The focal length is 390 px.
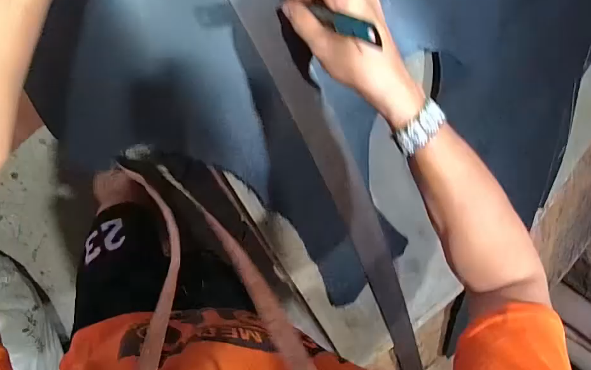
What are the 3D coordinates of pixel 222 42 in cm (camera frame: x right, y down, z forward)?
(-6.9, -13.9, 36.0)

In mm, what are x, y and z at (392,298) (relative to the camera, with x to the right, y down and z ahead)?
(178, 199, 657)

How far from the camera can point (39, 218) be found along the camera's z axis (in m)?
1.139

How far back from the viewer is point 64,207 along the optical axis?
1.165m

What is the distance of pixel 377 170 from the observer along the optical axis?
52.3cm

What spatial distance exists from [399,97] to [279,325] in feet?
0.652

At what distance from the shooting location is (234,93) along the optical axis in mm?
388

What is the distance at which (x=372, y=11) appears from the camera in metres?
0.302

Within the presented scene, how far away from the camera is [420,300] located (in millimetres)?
704

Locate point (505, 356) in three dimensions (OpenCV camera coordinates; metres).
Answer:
(0.173, 0.137, 0.256)

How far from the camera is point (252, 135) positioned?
41.7 cm

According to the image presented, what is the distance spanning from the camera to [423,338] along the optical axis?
84.9cm

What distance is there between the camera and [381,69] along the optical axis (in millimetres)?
309
